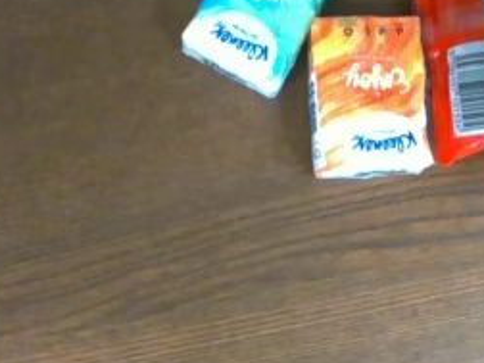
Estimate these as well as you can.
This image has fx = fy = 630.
check: width of the small orange snack packet < 3 centimeters? (yes/no) no
Please tell me the depth of the barcode at (473, 68) as seen from the camera. In cm, please. 29.3 centimeters.
